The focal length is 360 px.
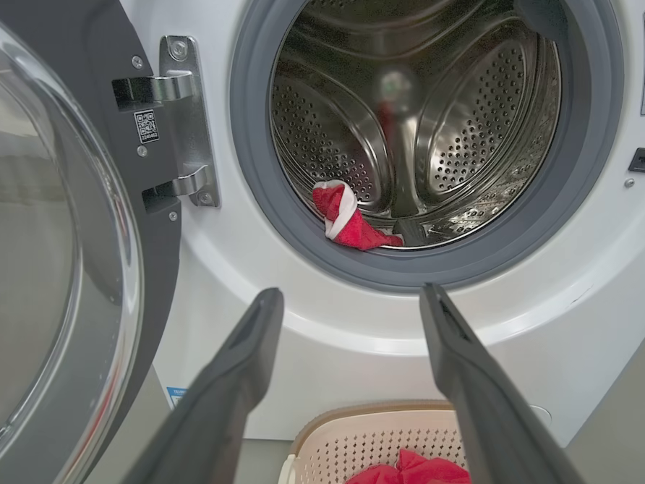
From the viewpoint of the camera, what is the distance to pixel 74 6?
0.182m

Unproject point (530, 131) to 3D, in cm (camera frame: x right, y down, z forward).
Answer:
(34.5, -18.4, 55.1)

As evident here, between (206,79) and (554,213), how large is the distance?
0.325 meters

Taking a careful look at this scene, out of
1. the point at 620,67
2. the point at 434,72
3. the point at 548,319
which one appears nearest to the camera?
the point at 620,67

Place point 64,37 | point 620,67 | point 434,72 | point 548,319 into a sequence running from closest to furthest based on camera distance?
point 64,37
point 620,67
point 548,319
point 434,72

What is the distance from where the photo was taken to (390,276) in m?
0.370

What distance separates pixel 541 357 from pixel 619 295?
10.9 centimetres

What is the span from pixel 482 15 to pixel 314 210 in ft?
1.254

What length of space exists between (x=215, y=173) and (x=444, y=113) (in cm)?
43.6

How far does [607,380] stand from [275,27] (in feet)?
1.725

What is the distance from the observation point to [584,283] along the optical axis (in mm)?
338

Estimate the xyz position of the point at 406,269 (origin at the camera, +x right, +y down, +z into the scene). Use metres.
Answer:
(0.091, 0.031, 0.377)

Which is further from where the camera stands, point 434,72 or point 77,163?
point 434,72

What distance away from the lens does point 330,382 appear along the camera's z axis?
0.428 meters

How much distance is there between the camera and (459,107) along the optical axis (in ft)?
1.896

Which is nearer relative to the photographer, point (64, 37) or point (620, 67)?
point (64, 37)

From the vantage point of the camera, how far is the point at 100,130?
0.206m

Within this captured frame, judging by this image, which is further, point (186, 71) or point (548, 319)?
point (548, 319)

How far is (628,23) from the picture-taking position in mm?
230

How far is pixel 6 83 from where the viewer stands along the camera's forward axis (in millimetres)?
164

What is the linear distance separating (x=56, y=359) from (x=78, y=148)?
12.5 centimetres

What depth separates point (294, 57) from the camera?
558 millimetres

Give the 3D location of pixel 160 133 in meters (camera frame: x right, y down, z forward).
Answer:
(-0.113, -0.076, 0.259)
